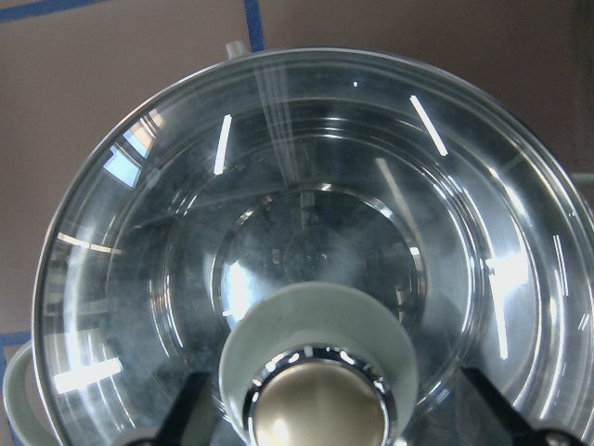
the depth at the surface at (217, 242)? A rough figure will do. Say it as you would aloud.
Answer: Twenty-six centimetres
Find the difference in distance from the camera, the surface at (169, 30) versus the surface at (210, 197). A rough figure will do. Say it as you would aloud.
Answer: Six centimetres
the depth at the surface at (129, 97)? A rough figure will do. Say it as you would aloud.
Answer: Thirty-one centimetres
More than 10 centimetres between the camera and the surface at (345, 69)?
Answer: Yes
